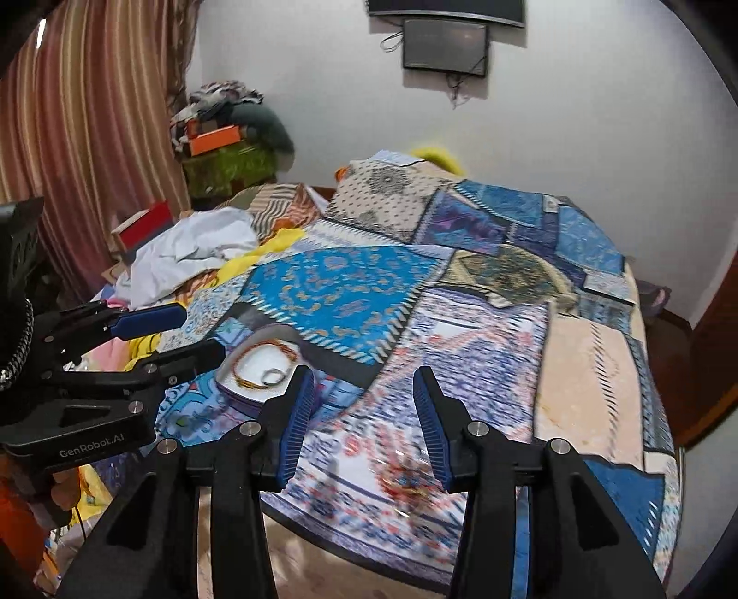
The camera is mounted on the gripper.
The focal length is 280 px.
In this picture, how far from the camera is pixel 462,390? Roughly is fine.
214 mm from the camera.
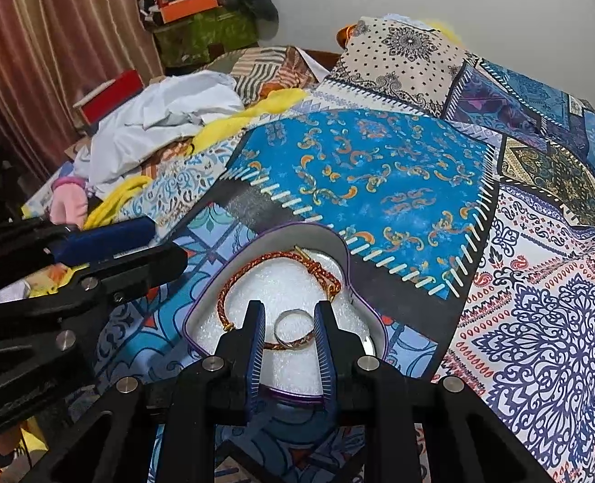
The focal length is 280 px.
In this picture, how far from the camera is pixel 312,480? Roughly is fine.
87 mm from the camera.
